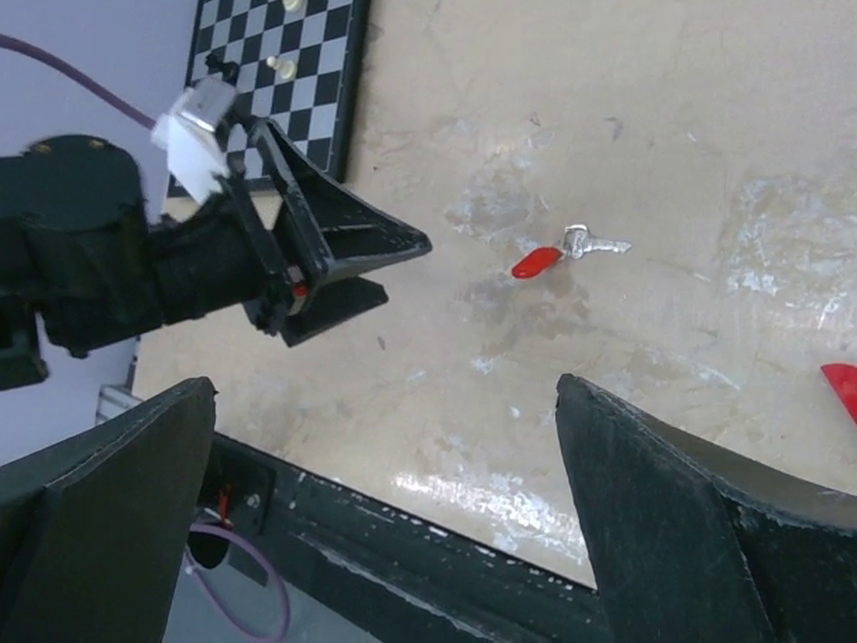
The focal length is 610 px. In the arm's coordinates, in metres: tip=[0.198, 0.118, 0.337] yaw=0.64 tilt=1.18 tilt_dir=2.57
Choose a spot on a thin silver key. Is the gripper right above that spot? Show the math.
Thin silver key: at (580, 244)
Where the gripper would land: (712, 444)
Offset right in the picture ≈ -0.074 m
Offset up in the picture ≈ 0.151 m
Picture right, in the arm's axes = (cos(yaw), sin(yaw)) = (cos(0.64), sin(0.64)) = (0.802, 0.597)
Picture up, in the arm's axes = (-sin(yaw), cos(yaw)) = (-0.597, 0.802)
Move = offset right × picture right + offset up × picture up = -0.074 × (0.802, 0.597) + 0.151 × (-0.597, 0.802) = (-0.149, 0.077) m
Goal = tip + move = (0.198, 0.118) + (-0.149, 0.077) = (0.049, 0.195) m
Length of the move = √((-0.149)² + 0.077²) = 0.168 m
Lined up (within 0.02 m)? 0.168 ≥ 0.02, so no
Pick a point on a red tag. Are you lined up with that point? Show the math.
Red tag: at (543, 258)
Where the gripper would land: (712, 444)
Offset right in the picture ≈ -0.098 m
Offset up in the picture ≈ 0.141 m
Picture right, in the arm's axes = (cos(yaw), sin(yaw)) = (cos(0.64), sin(0.64)) = (0.802, 0.597)
Picture up, in the arm's axes = (-sin(yaw), cos(yaw)) = (-0.597, 0.802)
Move = offset right × picture right + offset up × picture up = -0.098 × (0.802, 0.597) + 0.141 × (-0.597, 0.802) = (-0.163, 0.055) m
Goal = tip + move = (0.198, 0.118) + (-0.163, 0.055) = (0.035, 0.173) m
Length of the move = √((-0.163)² + 0.055²) = 0.172 m
Lined up (within 0.02 m)? 0.172 ≥ 0.02, so no
